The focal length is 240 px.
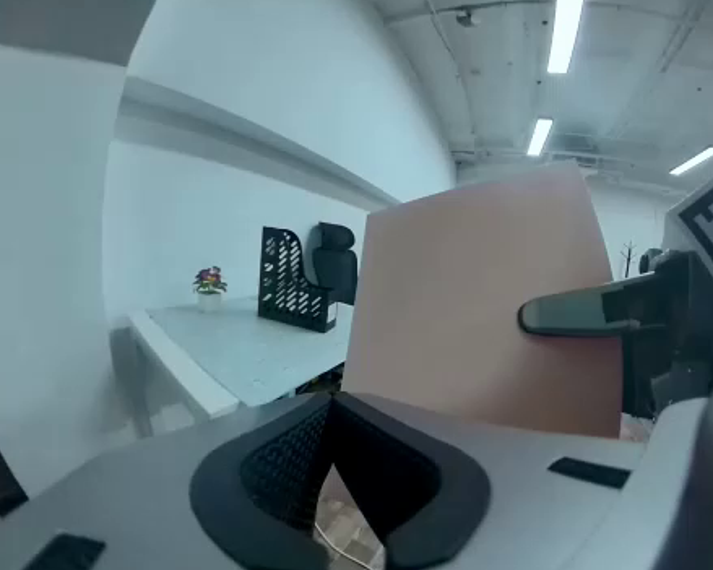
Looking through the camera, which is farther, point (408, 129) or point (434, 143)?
point (434, 143)

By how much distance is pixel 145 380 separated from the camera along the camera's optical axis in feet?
2.245

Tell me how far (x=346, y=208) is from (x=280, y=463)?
70.38 inches

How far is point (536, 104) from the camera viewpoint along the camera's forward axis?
2.530m

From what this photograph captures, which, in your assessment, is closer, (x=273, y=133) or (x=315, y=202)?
(x=273, y=133)

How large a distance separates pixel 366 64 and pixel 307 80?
779mm

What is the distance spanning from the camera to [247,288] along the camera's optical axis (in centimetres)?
107.4

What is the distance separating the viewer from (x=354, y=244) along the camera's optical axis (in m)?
1.893

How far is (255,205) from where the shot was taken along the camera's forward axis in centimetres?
104.6

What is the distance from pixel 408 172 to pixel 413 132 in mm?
503

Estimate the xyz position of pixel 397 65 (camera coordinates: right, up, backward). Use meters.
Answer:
(0.434, 2.060, -1.822)

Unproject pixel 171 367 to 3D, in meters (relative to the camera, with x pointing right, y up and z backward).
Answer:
(-0.368, -0.174, -0.404)

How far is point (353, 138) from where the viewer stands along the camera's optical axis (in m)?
1.389

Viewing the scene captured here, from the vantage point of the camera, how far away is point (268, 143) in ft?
3.282

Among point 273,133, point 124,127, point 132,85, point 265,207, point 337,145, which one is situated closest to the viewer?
point 132,85

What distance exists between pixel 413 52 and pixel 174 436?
125.74 inches

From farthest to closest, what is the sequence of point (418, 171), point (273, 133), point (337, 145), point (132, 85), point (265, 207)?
1. point (418, 171)
2. point (337, 145)
3. point (265, 207)
4. point (273, 133)
5. point (132, 85)

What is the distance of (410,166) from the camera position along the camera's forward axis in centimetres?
229.8

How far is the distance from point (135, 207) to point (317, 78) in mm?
1068

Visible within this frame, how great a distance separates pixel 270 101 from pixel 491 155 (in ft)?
15.763

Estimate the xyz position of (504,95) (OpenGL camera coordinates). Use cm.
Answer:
(204.0, 247.9, -251.2)

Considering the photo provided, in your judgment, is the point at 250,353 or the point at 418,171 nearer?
the point at 250,353

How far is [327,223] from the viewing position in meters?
1.495
